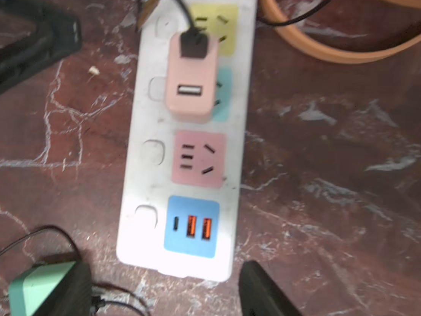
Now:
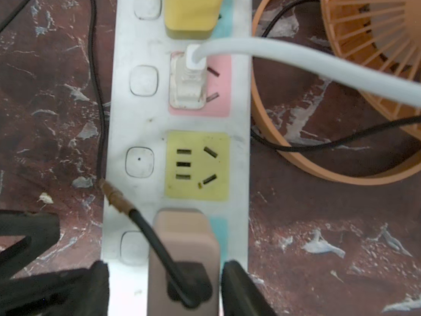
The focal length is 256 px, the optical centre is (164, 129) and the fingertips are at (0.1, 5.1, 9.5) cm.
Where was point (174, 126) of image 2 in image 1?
out of view
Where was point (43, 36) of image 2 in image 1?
out of view
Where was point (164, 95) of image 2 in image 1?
out of view
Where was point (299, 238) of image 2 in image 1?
[296, 108]
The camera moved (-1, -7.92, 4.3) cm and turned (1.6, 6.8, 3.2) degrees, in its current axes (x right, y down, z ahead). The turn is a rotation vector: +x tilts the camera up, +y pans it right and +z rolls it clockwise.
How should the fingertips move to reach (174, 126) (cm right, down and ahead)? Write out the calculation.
Same point in image 1: out of view, so can't triangulate
Depth: about 14.1 cm
Right of the camera = (x - centre x) * depth / focal length = (174 - 164) * 14.1 / 256 = 0.6 cm
Down from the camera = (y - centre y) * depth / focal length = (126 - 129) * 14.1 / 256 = -0.2 cm
From the fingertips = (right, down, depth) - fingertips = (0.6, -0.2, 14.1) - (0.1, 5.1, 9.5) = (0.5, -5.3, 4.6) cm
Would the fingertips close on that exact spot? no
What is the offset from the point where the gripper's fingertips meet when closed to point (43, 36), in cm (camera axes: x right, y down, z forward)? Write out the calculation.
Same point in image 1: out of view, so can't triangulate
Depth: about 17.9 cm
Right of the camera: about -8.5 cm
Down from the camera: about -6.1 cm
From the fingertips = (right, down, depth) - fingertips = (-8.5, -6.1, 17.9) - (0.1, 5.1, 9.5) = (-8.6, -11.2, 8.4) cm
Would the fingertips close on that exact spot? no
